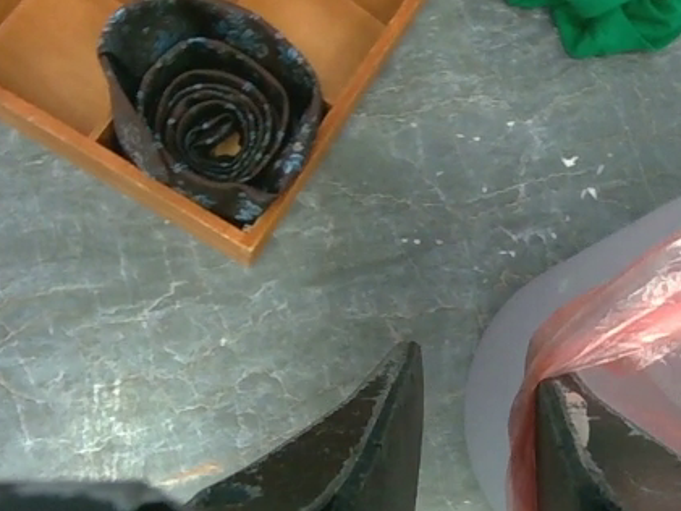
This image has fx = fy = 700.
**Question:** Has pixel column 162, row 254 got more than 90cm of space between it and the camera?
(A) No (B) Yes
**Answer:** (A)

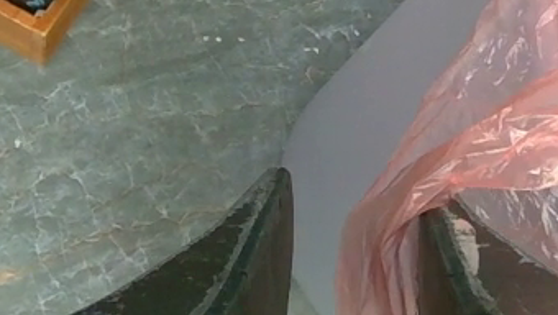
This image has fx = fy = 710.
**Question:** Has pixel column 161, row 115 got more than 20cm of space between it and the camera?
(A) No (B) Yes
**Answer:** (B)

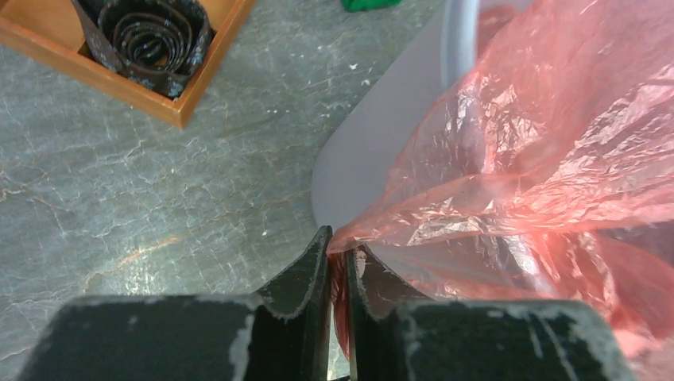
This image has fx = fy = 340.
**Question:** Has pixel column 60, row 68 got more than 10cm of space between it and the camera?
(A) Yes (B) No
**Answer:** (A)

